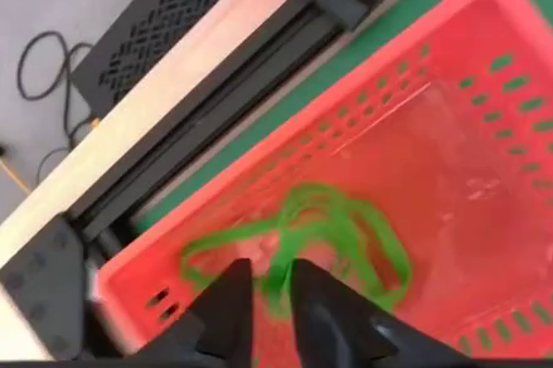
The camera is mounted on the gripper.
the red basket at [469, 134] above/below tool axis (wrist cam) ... up 3 cm
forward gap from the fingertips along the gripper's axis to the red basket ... 5 cm
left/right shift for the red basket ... right 7 cm
